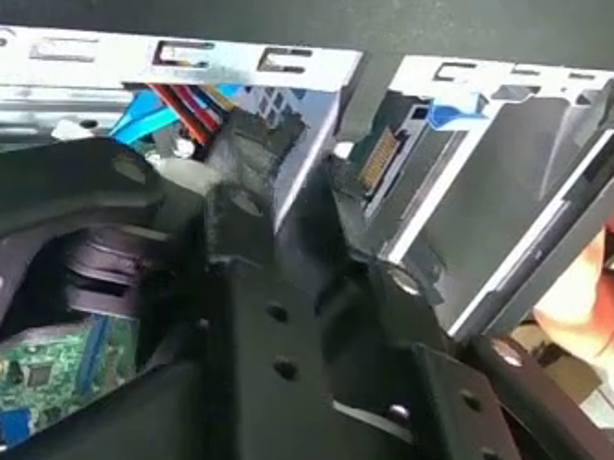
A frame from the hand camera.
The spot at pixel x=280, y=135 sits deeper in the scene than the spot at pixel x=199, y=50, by 2.8 centimetres.
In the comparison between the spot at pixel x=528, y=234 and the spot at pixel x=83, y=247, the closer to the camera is the spot at pixel x=83, y=247.
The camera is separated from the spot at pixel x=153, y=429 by 7.7 centimetres.
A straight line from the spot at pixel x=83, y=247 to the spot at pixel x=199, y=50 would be 4.7 centimetres long.
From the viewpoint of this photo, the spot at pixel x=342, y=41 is 14.2 centimetres away.
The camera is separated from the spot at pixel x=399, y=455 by 9.3 centimetres.
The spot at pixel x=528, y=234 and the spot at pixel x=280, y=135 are 12.5 centimetres apart.
